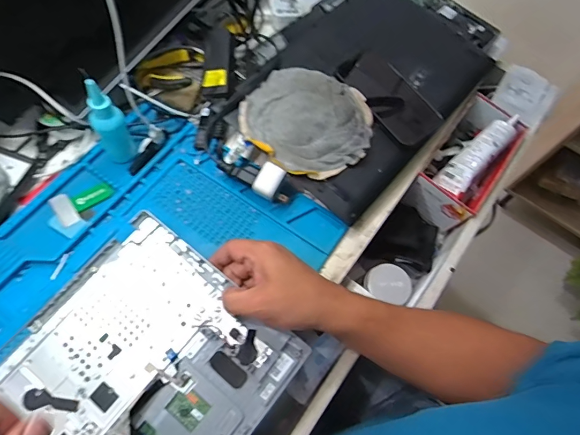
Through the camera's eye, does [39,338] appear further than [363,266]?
No

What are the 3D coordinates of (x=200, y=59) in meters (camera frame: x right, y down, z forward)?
(-0.126, -0.220, 0.574)

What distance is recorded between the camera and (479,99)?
1.963 feet

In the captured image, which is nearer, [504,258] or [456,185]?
[456,185]

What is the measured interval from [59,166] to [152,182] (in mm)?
117

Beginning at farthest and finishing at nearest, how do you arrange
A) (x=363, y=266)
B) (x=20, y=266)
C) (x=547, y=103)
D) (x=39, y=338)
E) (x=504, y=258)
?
(x=504, y=258)
(x=547, y=103)
(x=363, y=266)
(x=20, y=266)
(x=39, y=338)

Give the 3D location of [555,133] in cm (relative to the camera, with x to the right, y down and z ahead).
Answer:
(69.5, -22.1, 107.9)

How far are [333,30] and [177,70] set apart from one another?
22.8 cm

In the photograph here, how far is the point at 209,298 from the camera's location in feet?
1.412

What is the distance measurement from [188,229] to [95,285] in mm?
117

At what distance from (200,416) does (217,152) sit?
307mm

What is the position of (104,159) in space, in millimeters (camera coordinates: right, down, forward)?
(-228, -72, 507)

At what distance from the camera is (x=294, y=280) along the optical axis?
1.257 ft

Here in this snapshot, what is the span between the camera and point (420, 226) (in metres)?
0.597

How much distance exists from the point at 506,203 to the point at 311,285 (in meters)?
1.166

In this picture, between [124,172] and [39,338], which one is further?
[124,172]

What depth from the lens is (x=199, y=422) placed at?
390mm

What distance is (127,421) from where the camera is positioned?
1.259 feet

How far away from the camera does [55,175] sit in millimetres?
503

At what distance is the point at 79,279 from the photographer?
426 millimetres

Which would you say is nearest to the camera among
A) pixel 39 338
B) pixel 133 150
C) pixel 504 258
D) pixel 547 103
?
pixel 39 338

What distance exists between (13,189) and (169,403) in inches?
12.23

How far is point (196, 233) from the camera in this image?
48.8 centimetres
